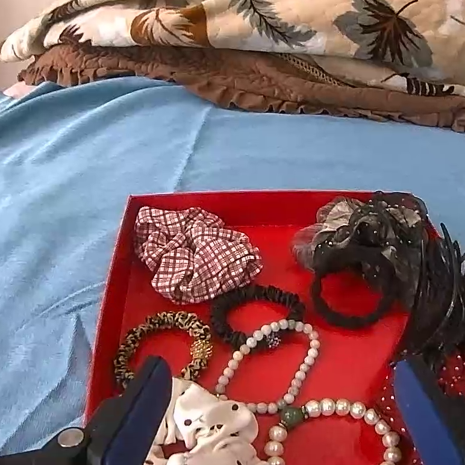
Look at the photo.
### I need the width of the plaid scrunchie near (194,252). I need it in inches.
about 3.3 in

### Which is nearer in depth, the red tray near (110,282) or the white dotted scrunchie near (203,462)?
the white dotted scrunchie

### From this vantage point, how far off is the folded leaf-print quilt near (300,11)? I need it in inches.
about 15.6 in

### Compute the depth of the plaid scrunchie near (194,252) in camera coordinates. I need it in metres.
about 0.235 m

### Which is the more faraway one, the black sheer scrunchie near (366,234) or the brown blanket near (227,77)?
the brown blanket

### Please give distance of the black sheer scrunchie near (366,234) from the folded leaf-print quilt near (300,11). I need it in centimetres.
about 34.6 cm

